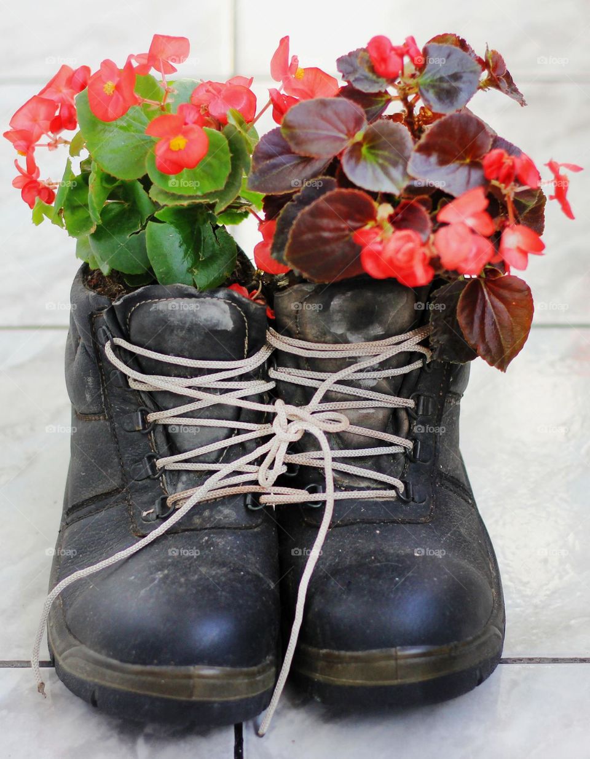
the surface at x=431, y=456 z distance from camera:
70.8 centimeters
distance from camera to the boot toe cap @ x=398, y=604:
64.1 centimeters
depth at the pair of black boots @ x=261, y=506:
69.3 centimeters
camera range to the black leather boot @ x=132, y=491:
69.8 centimeters
